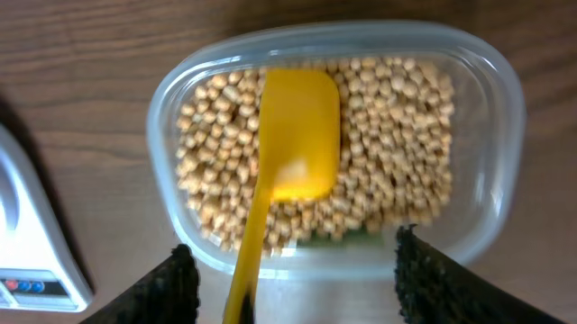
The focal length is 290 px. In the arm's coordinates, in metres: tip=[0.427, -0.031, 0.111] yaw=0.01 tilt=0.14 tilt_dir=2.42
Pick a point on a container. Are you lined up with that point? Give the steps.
Container: at (505, 135)
Where the gripper would land: (304, 154)
Gap right in the picture ≈ 0.085 m
Gap up in the picture ≈ 0.034 m
Picture right, in the arm's axes = (cos(yaw), sin(yaw)) = (cos(0.01), sin(0.01)) = (1.000, 0.010)
Picture up, in the arm's axes = (-sin(yaw), cos(yaw)) = (-0.010, 1.000)
Move = gap right · picture right + gap up · picture up = 0.085 · (1.000, 0.010) + 0.034 · (-0.010, 1.000) = (0.085, 0.035) m
Target = tip + move = (0.427, -0.031) + (0.085, 0.035) = (0.512, 0.004) m
Length of the move = √(0.085² + 0.035²) = 0.092 m
Lined up (within 0.02 m)? 0.092 ≥ 0.02, so no
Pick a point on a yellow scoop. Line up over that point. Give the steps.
Yellow scoop: at (297, 135)
Where the gripper would land: (304, 154)
Gap right in the picture ≈ 0.000 m
Gap up in the picture ≈ 0.032 m
Picture right, in the arm's axes = (cos(yaw), sin(yaw)) = (cos(0.01), sin(0.01)) = (1.000, 0.010)
Picture up, in the arm's axes = (-sin(yaw), cos(yaw)) = (-0.010, 1.000)
Move = gap right · picture right + gap up · picture up = 0.000 · (1.000, 0.010) + 0.032 · (-0.010, 1.000) = (0.000, 0.032) m
Target = tip + move = (0.427, -0.031) + (0.000, 0.032) = (0.427, 0.001) m
Length of the move = √(0.000² + 0.032²) = 0.032 m
Lined up before moving (within 0.02 m)? 0.032 ≥ 0.02, so no
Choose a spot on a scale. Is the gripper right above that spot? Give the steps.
Scale: at (26, 235)
Where the gripper would land: (304, 154)
Gap right in the picture ≈ -0.226 m
Gap up in the picture ≈ -0.074 m
Picture right, in the arm's axes = (cos(yaw), sin(yaw)) = (cos(0.01), sin(0.01)) = (1.000, 0.010)
Picture up, in the arm's axes = (-sin(yaw), cos(yaw)) = (-0.010, 1.000)
Move = gap right · picture right + gap up · picture up = -0.226 · (1.000, 0.010) + (-0.074) · (-0.010, 1.000) = (-0.225, -0.076) m
Target = tip + move = (0.427, -0.031) + (-0.225, -0.076) = (0.202, -0.107) m
Length of the move = √((-0.225)² + (-0.076)²) = 0.237 m
Lined up (within 0.02 m)? 0.237 ≥ 0.02, so no
